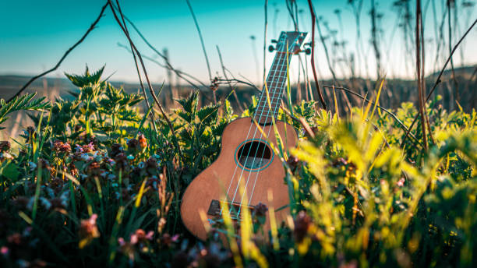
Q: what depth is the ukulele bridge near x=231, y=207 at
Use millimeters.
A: 422
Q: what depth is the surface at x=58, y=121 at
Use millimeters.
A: 569
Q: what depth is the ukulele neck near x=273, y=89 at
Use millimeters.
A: 596
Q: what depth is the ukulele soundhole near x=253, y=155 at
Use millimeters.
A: 564
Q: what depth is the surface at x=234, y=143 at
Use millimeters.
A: 524
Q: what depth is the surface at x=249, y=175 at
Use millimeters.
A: 473
